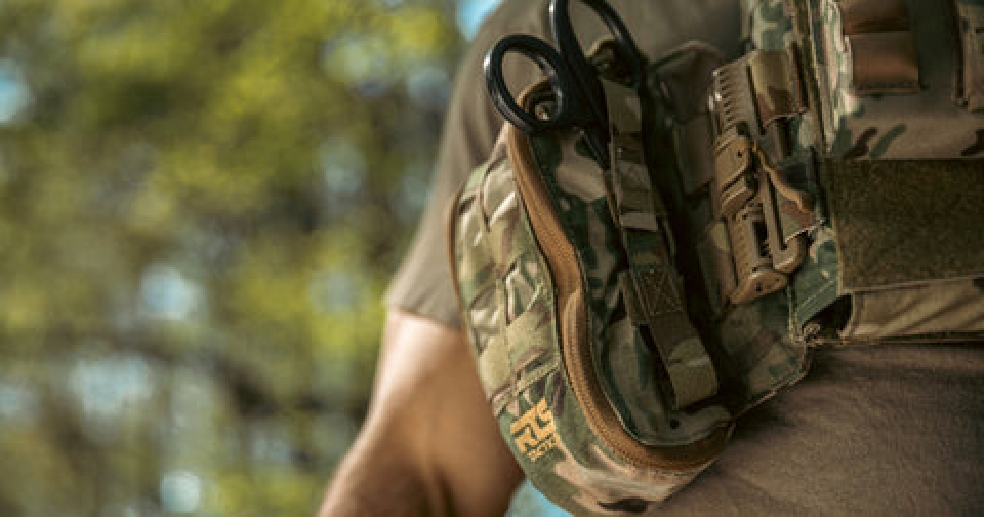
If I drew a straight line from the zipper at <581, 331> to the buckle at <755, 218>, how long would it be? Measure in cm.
About 10.7 centimeters.
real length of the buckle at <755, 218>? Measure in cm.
About 8.6 centimeters.
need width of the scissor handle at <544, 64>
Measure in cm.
About 4.3 centimeters.
